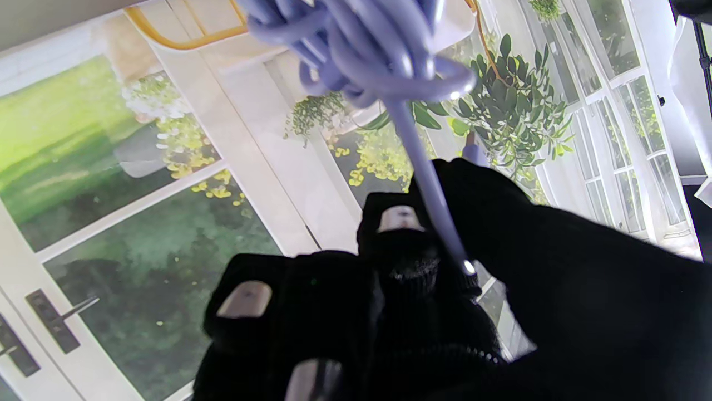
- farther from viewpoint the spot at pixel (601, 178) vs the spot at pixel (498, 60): the spot at pixel (601, 178)
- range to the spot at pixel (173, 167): 0.37 metres
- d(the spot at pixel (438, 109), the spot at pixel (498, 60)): 0.18 metres
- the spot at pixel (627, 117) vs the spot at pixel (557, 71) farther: the spot at pixel (627, 117)
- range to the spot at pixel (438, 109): 0.52 metres
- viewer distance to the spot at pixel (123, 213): 0.35 metres
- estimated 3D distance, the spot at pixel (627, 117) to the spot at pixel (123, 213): 1.07 metres
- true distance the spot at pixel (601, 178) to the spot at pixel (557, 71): 0.30 metres
